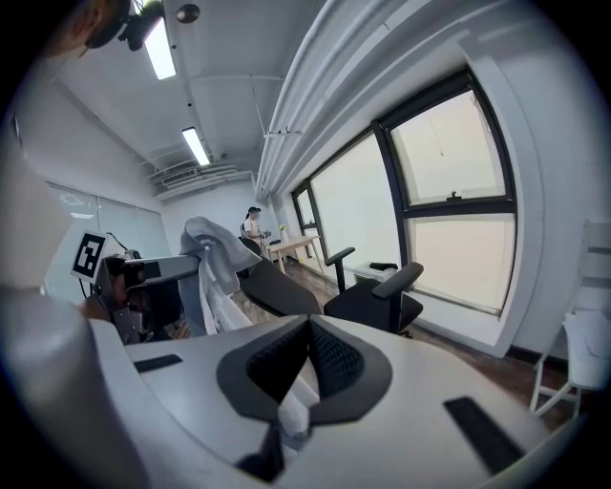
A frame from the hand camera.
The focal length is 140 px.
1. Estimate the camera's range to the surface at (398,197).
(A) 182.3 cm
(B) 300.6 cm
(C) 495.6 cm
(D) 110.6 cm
D
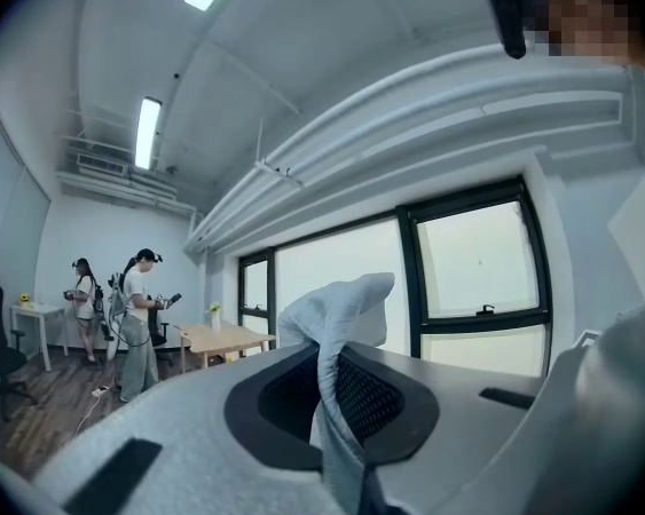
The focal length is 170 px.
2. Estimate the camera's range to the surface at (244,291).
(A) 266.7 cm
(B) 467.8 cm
A
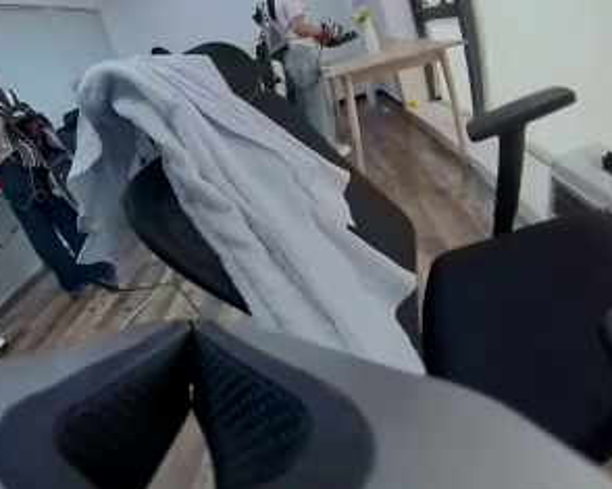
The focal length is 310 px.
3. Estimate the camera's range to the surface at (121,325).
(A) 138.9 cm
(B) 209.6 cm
A
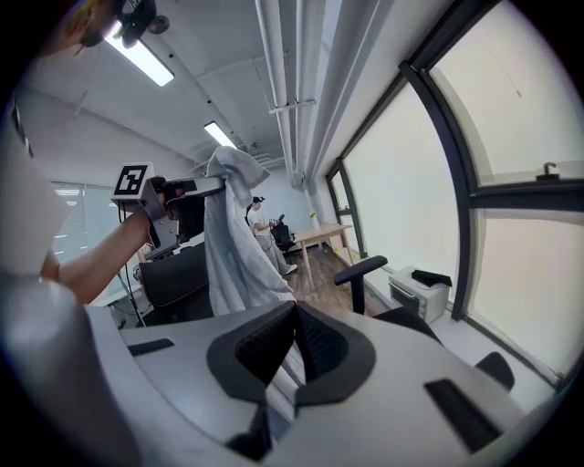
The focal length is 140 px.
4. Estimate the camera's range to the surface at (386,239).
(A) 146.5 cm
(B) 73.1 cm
A
